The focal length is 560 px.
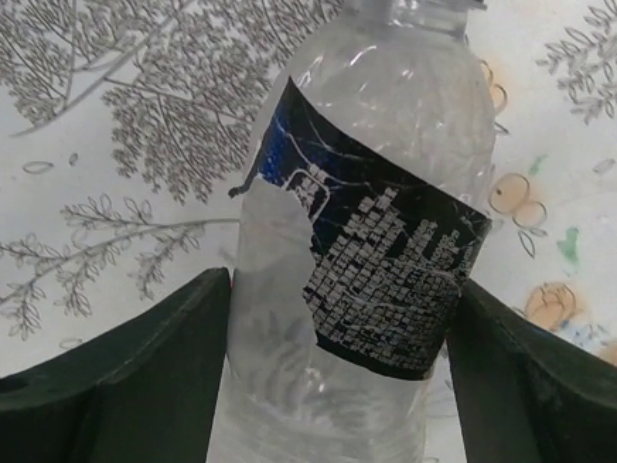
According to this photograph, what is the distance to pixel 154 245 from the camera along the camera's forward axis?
6.89 inches

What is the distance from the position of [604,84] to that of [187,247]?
0.428 ft

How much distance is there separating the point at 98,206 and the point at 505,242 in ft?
0.409

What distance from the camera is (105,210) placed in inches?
6.72

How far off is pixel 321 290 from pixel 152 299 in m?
0.084

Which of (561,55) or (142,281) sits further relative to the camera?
(142,281)

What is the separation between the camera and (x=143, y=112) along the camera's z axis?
0.157 m

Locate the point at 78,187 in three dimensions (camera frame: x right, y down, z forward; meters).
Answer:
(-0.068, -0.013, 0.168)

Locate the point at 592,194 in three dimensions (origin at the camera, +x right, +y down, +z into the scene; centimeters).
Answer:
(8.5, -1.1, 16.0)

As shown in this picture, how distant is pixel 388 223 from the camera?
4.35 inches

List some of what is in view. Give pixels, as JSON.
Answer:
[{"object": "clear bottle", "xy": [326, 411]}]

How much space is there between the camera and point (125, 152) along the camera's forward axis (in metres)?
0.163

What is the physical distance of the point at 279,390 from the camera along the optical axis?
0.434ft

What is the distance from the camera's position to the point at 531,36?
143 millimetres

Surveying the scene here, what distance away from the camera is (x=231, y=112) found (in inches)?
6.14

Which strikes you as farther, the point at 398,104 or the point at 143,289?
the point at 143,289

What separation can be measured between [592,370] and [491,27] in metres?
0.096

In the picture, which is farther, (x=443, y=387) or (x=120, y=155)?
(x=443, y=387)
